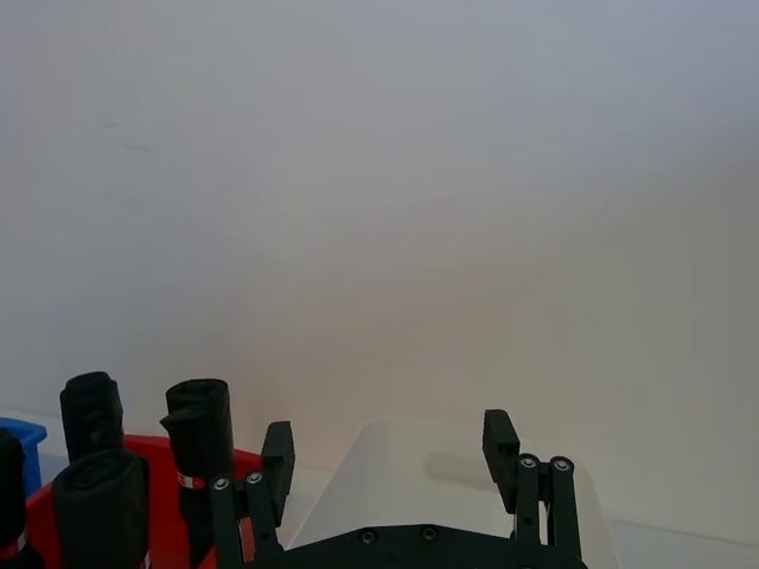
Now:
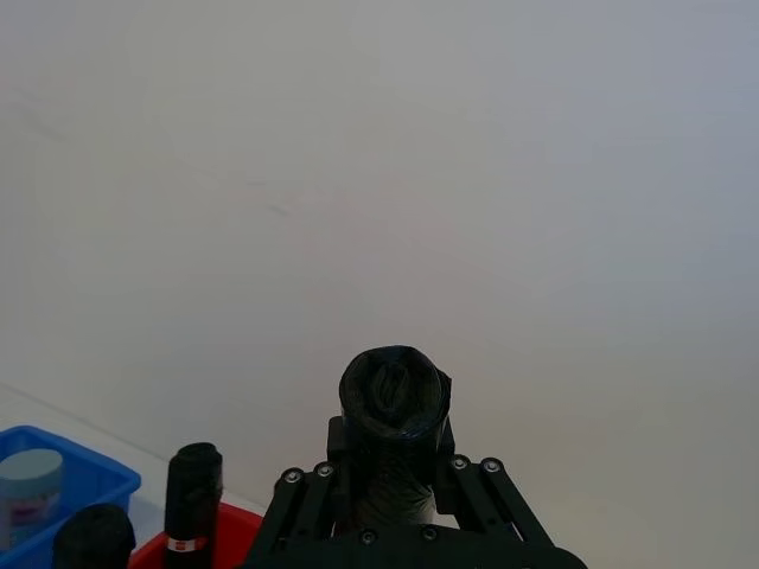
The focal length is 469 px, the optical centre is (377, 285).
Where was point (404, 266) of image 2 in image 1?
[272, 185]
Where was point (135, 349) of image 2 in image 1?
[23, 316]
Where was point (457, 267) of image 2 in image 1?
[319, 179]
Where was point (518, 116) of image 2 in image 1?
[350, 27]
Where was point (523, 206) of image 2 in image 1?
[367, 113]
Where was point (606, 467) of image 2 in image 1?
[471, 335]
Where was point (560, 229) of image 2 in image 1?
[401, 129]
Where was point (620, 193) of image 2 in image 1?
[447, 89]
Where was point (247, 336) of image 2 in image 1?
[135, 281]
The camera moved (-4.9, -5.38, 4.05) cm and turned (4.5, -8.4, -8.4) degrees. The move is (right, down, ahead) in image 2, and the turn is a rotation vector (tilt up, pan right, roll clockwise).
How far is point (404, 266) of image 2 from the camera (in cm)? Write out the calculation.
Same point in image 1: (272, 185)
Lens distortion: small
Without the rotation = (272, 185) rotated by (-4.5, 8.4, 8.4) degrees = (356, 216)
Disparity in y = 216 − 266 = -50 px
Pixels from centre = 216 − 285 = -69 px
Depth = (focal length × move down − pixels from centre × move ahead) ÷ disparity = (469 × (-5.38) − (-69) × 4.05) ÷ (-50) = (-2523.22 − (-279.45)) ÷ (-50) = -2243.77 ÷ (-50) = 44.9 cm
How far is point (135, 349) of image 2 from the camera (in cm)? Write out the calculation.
Same point in image 1: (23, 316)
Lens distortion: small
Without the rotation = (23, 316) rotated by (-4.5, 8.4, 8.4) degrees = (116, 306)
Disparity in y = 306 − 349 = -43 px
Pixels from centre = 306 − 285 = 21 px
Depth = (focal length × move down − pixels from centre × move ahead) ÷ disparity = (469 × (-5.38) − 21 × 4.05) ÷ (-43) = (-2523.22 − 85.05) ÷ (-43) = -2608.27 ÷ (-43) = 60.7 cm
